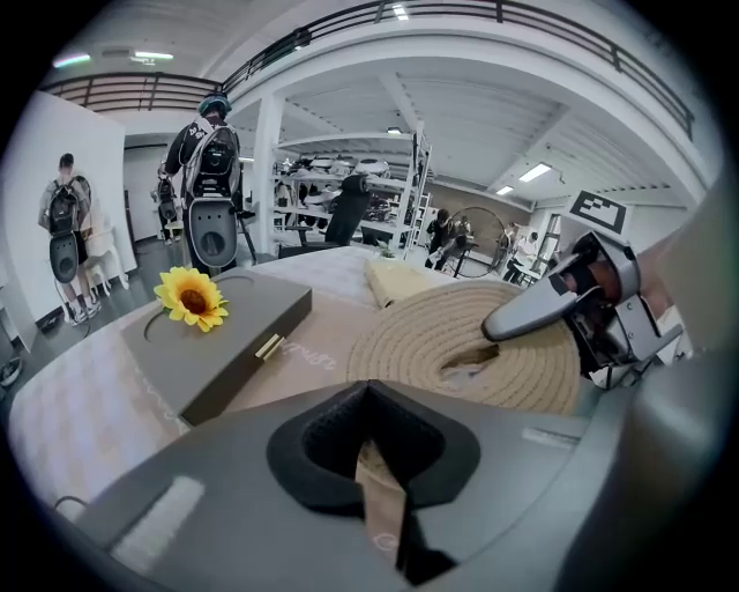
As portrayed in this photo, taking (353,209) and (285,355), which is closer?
(285,355)

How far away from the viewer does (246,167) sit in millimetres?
4343

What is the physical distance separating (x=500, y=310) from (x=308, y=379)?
0.208m

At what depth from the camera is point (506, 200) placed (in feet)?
13.228

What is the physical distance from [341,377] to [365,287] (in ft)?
0.829

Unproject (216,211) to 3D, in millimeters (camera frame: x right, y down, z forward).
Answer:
(-984, -542, 846)

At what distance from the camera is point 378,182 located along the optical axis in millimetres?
1417

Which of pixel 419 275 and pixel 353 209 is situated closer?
pixel 419 275

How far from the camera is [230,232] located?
93.3 centimetres

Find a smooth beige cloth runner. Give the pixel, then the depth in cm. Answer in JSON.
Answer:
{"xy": [311, 364], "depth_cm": 20.7}

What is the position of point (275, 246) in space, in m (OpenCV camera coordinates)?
(-1.488, -0.763, 2.529)

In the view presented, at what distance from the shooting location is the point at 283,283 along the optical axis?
275 mm

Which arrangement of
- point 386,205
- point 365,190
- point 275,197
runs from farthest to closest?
point 275,197 > point 386,205 > point 365,190

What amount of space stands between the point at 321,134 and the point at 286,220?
223.2 centimetres

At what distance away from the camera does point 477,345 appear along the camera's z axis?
13.9 centimetres

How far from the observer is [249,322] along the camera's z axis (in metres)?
0.184

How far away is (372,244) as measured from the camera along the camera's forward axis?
2.451 metres

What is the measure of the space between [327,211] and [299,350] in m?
2.020
